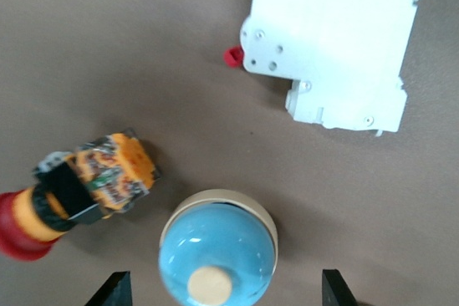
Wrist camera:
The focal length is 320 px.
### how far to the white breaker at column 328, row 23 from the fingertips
Roughly 12.5 centimetres.

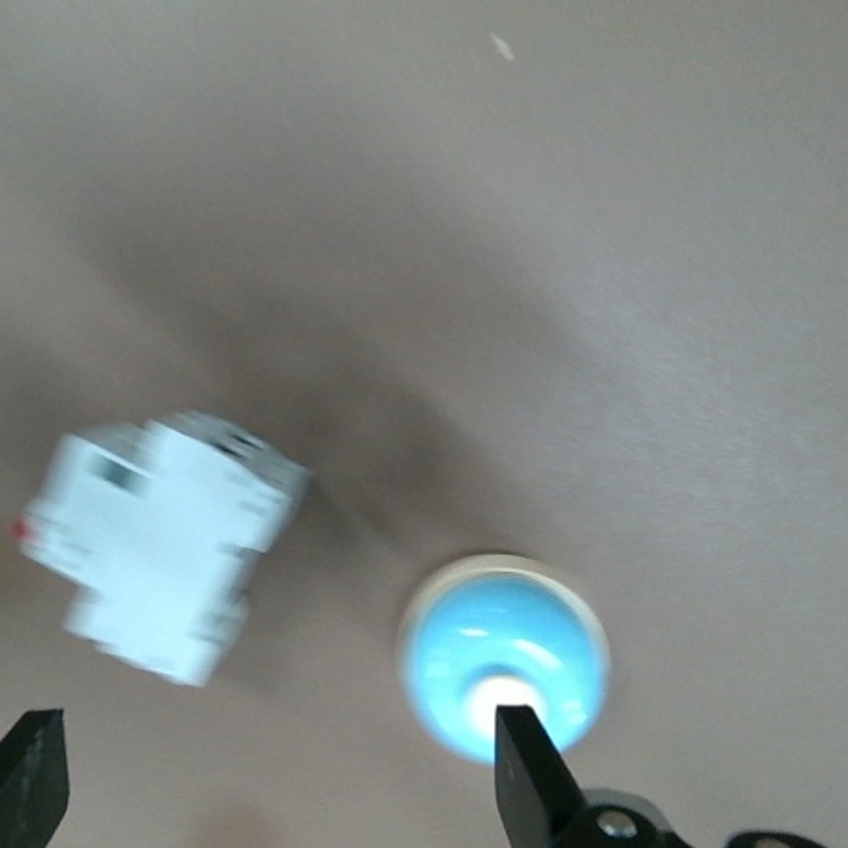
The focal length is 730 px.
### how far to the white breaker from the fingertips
Roughly 8.2 centimetres.

